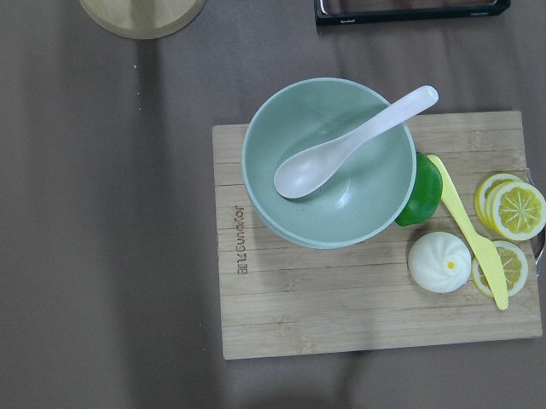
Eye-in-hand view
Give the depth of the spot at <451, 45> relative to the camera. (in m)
0.437 metres.
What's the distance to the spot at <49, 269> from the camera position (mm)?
403 millimetres.
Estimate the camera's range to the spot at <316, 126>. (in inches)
14.0 inches.
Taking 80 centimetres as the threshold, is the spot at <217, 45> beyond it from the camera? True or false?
False.
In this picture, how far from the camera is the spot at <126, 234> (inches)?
16.0 inches.
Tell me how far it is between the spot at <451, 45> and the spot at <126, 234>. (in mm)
408 millimetres.
